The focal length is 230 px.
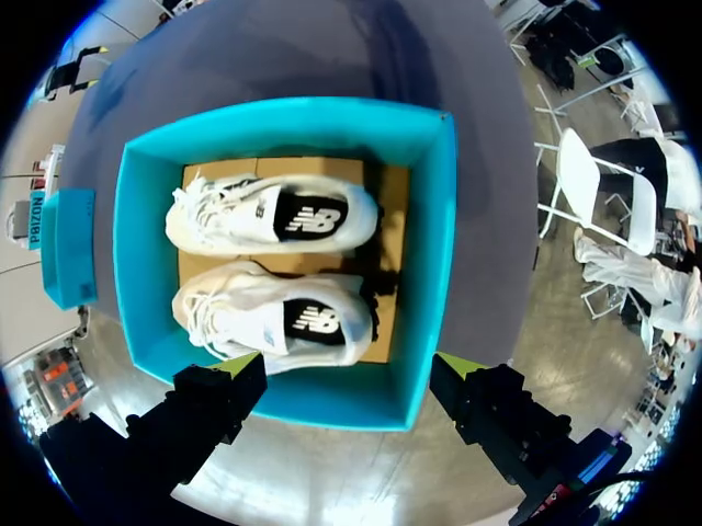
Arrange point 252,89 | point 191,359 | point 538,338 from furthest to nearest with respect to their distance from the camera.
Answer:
point 538,338 → point 252,89 → point 191,359

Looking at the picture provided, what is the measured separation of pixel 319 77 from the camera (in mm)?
267

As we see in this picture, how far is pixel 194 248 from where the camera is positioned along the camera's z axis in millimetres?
240

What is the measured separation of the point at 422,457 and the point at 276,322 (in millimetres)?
1995

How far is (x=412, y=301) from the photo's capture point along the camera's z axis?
0.777ft

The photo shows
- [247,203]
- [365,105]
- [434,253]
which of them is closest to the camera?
[365,105]

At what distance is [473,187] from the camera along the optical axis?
28.9cm

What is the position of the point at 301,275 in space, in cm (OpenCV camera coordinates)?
(-6.5, 1.0, 30.8)

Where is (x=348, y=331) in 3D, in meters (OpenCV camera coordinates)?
(-0.001, 0.055, 0.195)

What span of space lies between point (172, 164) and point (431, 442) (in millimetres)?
2042

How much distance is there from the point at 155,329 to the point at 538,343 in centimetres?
189.1

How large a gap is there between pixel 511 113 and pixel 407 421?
49.0 centimetres

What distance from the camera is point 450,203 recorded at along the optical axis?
15.8 cm

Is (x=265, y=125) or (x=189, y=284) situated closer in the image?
(x=265, y=125)

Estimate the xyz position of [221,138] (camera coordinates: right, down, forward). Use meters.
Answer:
(-0.147, -0.149, 0.206)

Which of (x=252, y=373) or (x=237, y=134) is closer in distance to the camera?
(x=252, y=373)

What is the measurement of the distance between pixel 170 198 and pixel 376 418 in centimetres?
41.2

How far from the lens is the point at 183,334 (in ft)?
0.985

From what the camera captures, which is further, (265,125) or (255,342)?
(255,342)

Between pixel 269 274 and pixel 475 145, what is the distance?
13.89 inches

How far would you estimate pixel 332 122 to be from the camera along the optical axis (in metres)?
0.182

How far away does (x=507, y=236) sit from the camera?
0.977 ft

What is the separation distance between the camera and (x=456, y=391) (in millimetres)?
74
